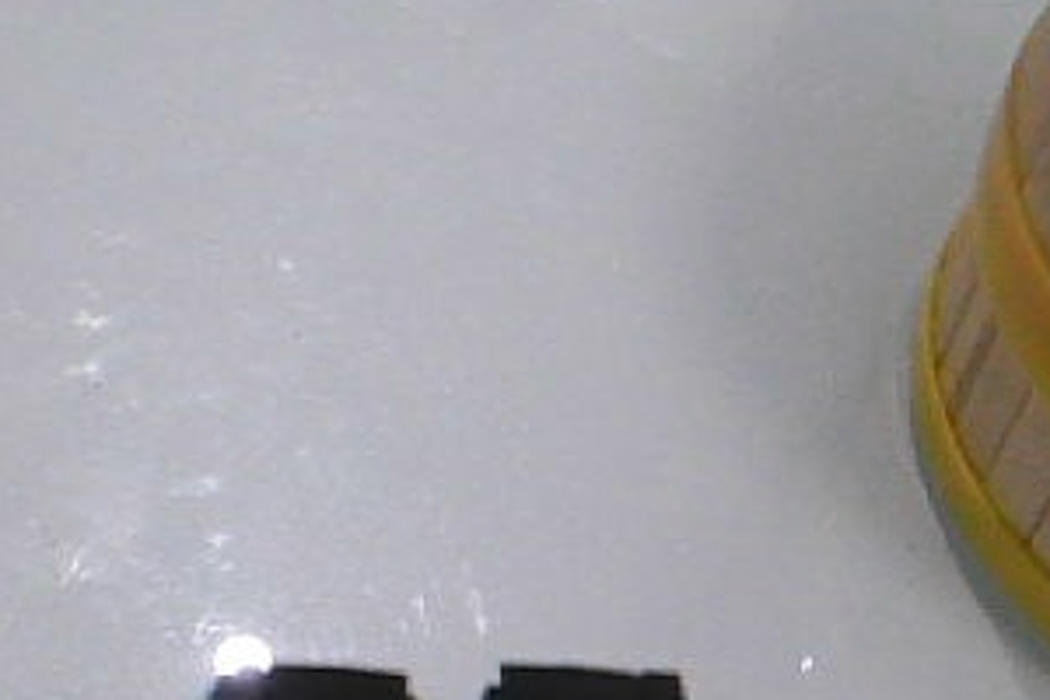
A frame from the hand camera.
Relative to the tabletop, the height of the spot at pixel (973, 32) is 0cm.
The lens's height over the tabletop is 32cm.
